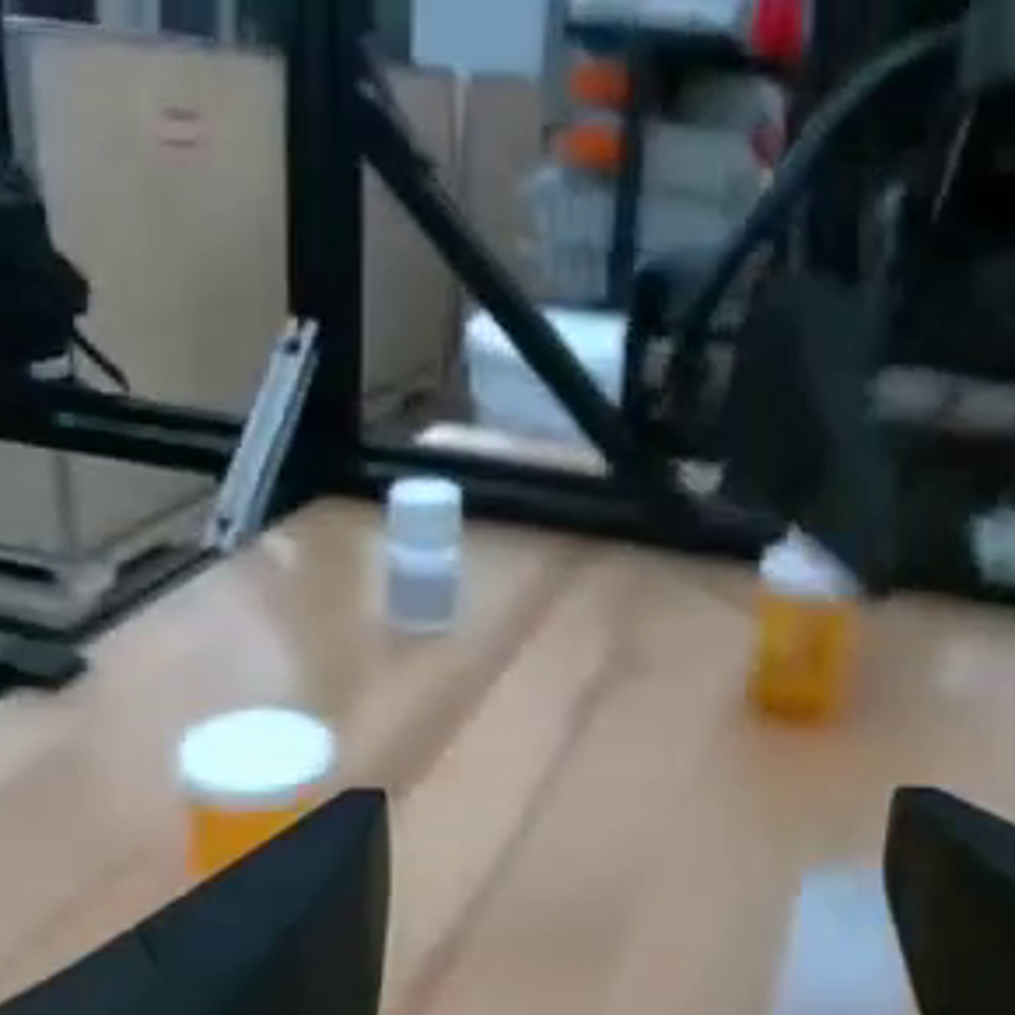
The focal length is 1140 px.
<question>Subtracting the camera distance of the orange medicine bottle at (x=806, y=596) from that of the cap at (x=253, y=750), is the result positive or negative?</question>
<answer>Negative.</answer>
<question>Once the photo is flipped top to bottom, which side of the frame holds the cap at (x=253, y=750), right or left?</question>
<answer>Left.</answer>
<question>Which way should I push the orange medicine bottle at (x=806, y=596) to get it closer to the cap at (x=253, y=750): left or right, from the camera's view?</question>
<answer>Left.</answer>
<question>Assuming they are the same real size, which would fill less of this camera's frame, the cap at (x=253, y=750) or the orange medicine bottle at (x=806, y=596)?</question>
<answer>The orange medicine bottle.</answer>
